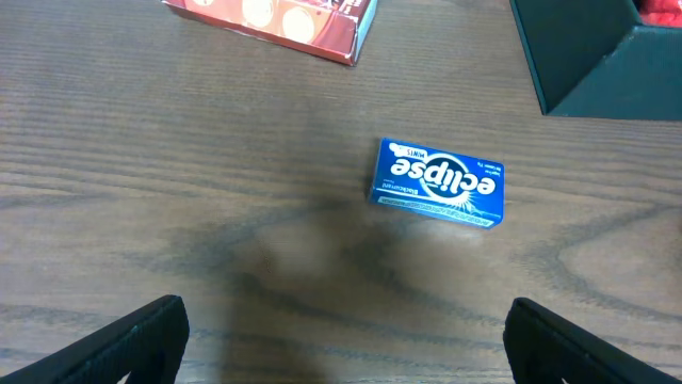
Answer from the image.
jaw tip to the blue Eclipse mint box near 437,182 distance	12.3 cm
